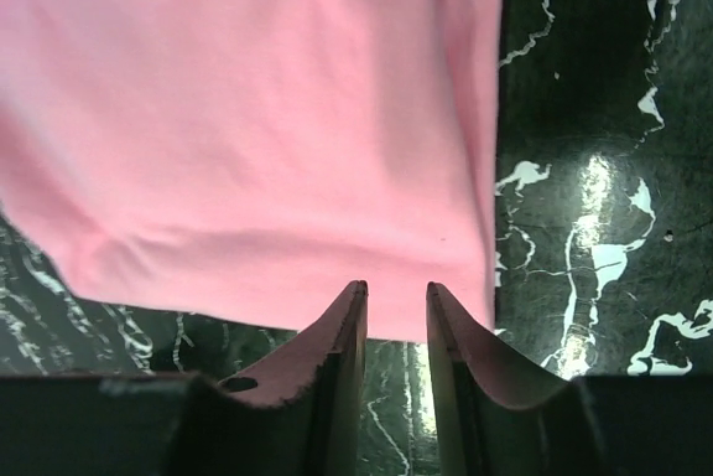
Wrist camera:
> What distance along the pointing axis separates the jaws from the pink cloth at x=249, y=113 in millimetres? Number only.
67
> Within 40 mm, is the end effector aimed at the pink cloth?
no
